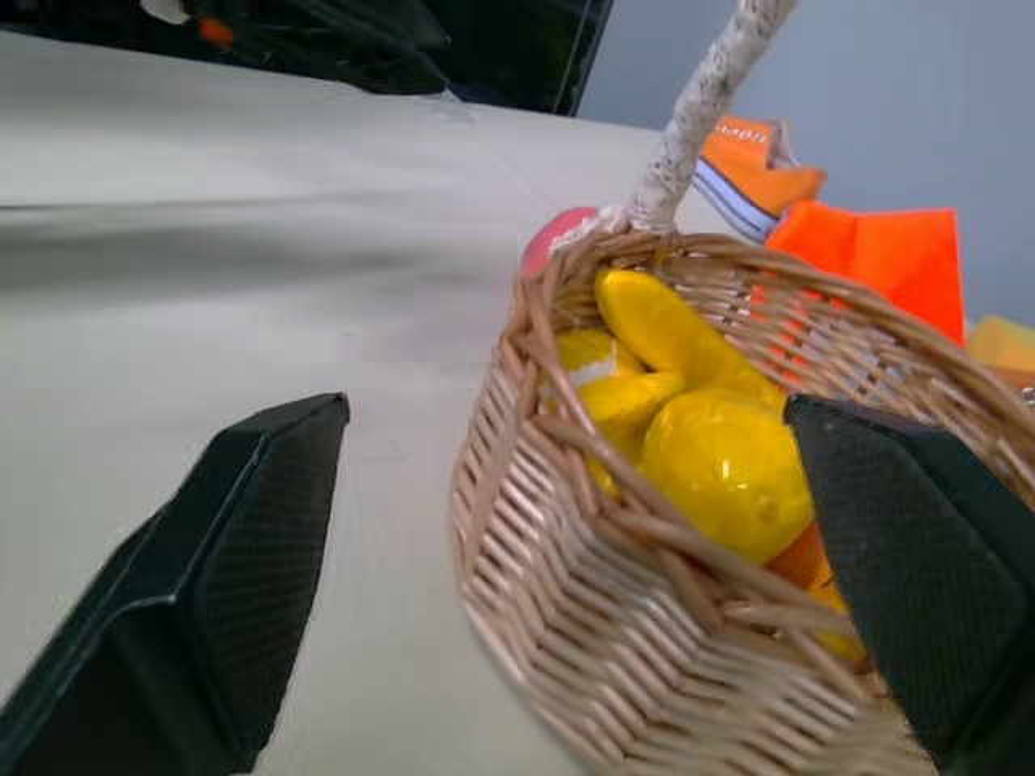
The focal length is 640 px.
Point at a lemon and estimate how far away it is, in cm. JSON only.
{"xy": [720, 451], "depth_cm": 18.8}
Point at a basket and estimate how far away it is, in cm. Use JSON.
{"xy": [673, 658], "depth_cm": 15.2}
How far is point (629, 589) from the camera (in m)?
0.154
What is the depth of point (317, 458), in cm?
8.8
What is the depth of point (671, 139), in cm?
24.2
